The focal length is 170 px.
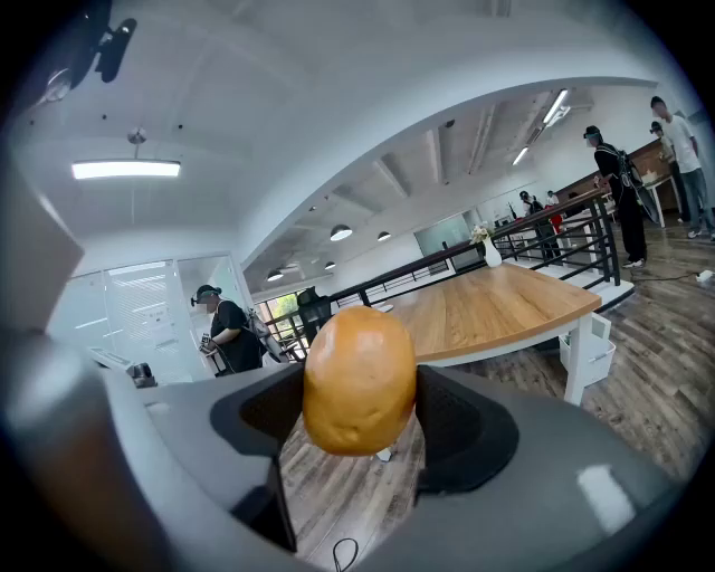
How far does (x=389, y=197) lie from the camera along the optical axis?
19.968 feet

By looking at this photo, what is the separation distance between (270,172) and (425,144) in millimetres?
3927

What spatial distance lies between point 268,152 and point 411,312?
3027mm

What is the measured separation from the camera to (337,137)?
5.015 feet

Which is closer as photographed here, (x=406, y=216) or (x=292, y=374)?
(x=292, y=374)

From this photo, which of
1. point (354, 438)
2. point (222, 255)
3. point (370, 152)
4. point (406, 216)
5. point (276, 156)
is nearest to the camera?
point (354, 438)

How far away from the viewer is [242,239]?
268.8cm

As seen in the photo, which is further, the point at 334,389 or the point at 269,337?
the point at 269,337

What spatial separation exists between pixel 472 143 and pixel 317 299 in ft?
18.889

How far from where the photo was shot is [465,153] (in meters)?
3.893

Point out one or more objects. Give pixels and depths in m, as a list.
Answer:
- food [360,380]: 0.074 m

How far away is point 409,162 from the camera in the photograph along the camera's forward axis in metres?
4.243

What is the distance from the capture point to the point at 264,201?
2.257 meters

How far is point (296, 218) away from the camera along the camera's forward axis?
7.110ft

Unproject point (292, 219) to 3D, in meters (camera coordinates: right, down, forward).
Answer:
(-0.929, -0.880, 2.157)

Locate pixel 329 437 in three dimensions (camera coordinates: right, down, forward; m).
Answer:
(-0.016, 0.081, 0.069)

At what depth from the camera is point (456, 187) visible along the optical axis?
17.556 feet

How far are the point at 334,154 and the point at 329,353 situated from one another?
2.103 metres
